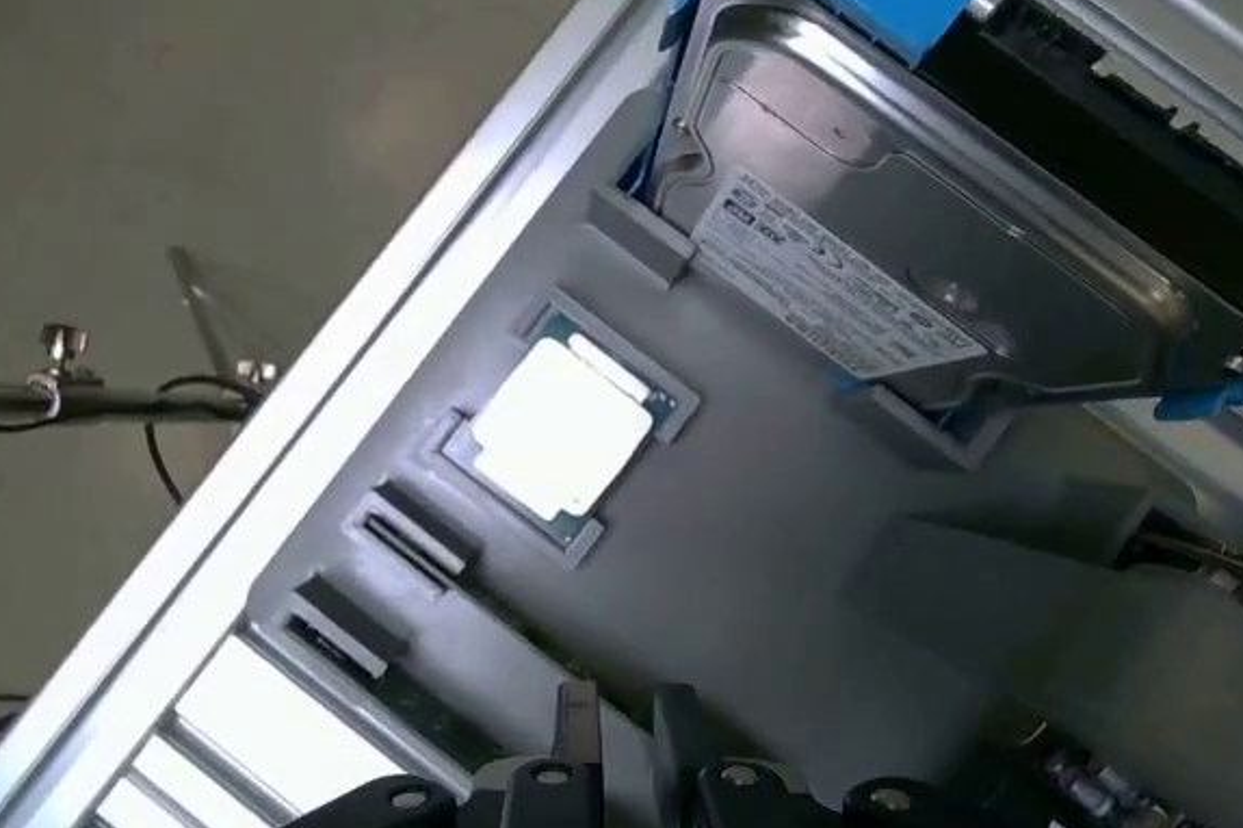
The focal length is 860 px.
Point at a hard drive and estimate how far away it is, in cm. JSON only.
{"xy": [897, 239], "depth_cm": 14.9}
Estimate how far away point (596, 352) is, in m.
0.251
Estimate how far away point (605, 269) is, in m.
0.263
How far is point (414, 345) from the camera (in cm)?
27.3
